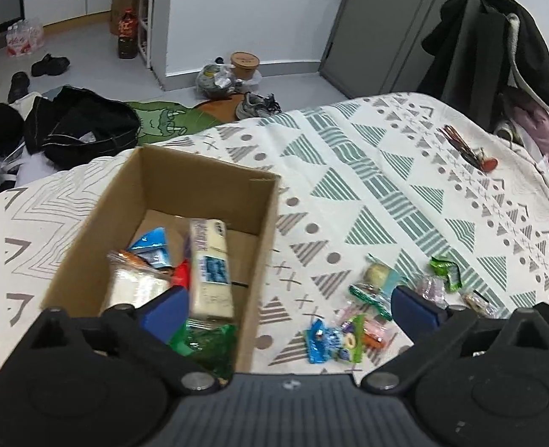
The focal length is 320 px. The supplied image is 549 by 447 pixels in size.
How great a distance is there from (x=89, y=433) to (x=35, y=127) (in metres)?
1.117

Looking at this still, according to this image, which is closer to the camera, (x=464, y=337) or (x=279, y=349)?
(x=464, y=337)

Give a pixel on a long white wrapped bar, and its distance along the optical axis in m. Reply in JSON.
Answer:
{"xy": [211, 269], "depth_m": 0.303}

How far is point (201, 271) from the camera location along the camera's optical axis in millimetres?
296

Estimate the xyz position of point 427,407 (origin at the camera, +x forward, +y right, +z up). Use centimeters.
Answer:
(4.8, 2.9, -3.6)

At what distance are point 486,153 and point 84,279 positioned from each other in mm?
780

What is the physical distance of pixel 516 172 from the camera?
1.949 ft

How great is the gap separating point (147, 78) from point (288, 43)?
0.754m

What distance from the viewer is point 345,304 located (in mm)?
342

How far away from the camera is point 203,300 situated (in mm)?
279

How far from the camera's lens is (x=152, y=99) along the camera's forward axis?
126.7 centimetres

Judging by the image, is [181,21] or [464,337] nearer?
[464,337]

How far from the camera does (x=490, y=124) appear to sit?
2.192 ft

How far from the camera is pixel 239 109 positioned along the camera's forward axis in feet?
4.090

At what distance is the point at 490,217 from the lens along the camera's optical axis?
0.489 m

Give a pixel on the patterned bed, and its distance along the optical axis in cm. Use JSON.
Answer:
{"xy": [379, 167], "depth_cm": 51.1}

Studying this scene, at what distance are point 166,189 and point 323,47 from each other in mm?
1643

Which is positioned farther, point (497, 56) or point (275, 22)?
point (275, 22)

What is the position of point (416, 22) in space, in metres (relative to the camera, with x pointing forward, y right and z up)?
(1.112, 0.633, 0.911)

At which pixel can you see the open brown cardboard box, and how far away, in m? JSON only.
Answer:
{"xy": [252, 202], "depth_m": 0.338}
